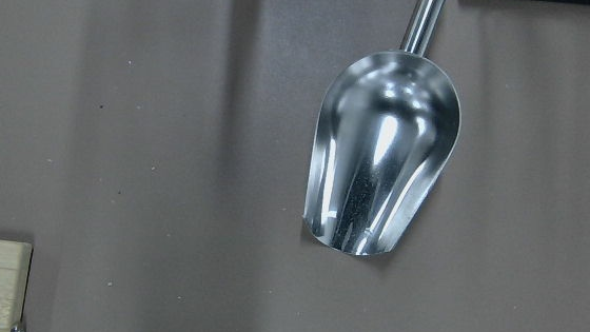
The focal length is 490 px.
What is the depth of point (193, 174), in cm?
38.8
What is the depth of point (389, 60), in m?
0.352
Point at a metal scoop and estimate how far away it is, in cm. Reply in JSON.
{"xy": [385, 167], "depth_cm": 35.4}
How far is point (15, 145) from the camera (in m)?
0.400
